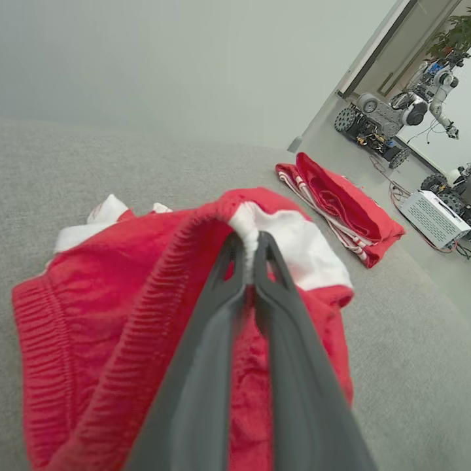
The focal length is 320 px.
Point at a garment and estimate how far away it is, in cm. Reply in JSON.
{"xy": [365, 229], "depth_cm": 40.3}
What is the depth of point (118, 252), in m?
0.151
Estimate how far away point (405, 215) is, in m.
1.919
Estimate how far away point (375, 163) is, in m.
2.626
